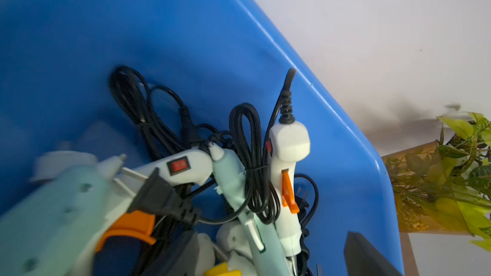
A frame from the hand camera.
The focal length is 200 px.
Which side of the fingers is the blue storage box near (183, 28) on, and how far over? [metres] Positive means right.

-0.07

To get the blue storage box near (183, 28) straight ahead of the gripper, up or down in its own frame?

up

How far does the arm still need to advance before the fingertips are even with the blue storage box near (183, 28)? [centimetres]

11

